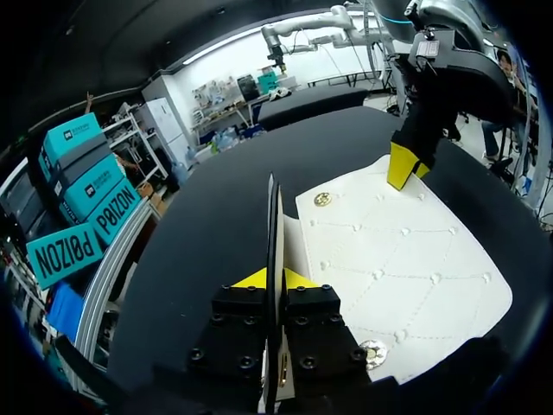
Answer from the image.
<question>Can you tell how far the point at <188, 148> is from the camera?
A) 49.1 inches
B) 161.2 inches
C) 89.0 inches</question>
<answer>B) 161.2 inches</answer>
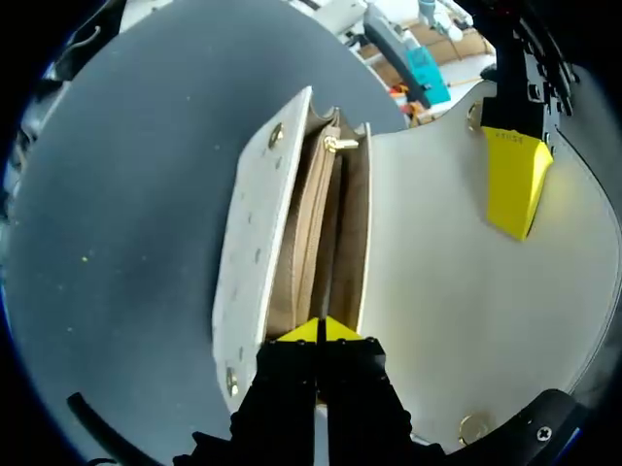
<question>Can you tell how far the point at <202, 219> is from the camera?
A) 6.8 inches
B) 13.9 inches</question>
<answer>A) 6.8 inches</answer>
